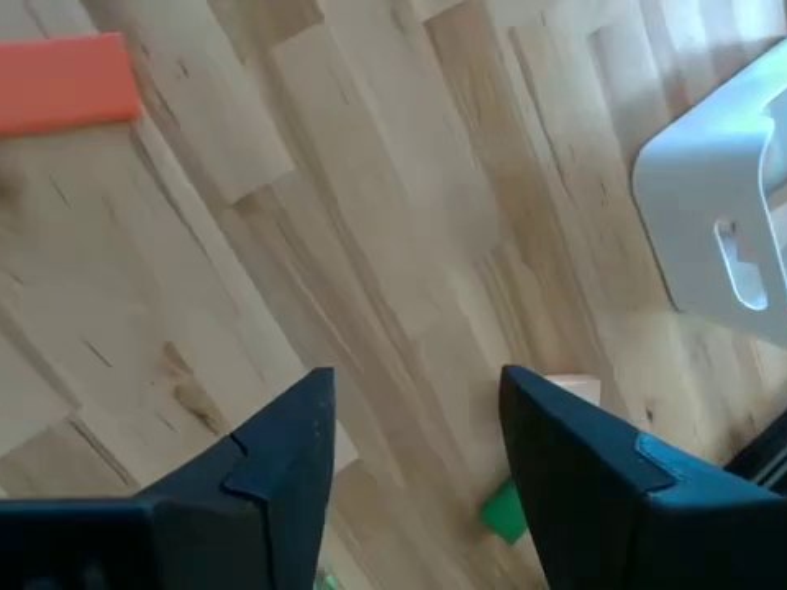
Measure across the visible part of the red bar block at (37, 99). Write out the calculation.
Actual span ≈ 3.1 cm
Endpoints: (32, 42), (40, 133)
Span in the image = √((40 - 32)² + (133 - 42)²) = 91 px
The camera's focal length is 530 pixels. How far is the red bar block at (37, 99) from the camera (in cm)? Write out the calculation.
Depth = focal length · actual span / span in the image = 530 · 3.1 / 91 = 18.1 cm
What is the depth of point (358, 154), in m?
0.255
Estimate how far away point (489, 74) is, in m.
0.274
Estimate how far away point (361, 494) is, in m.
0.286
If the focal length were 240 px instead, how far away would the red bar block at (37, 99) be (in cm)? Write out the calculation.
Depth = focal length · actual span / span in the image = 240 · 3.1 / 91 = 8.2 cm
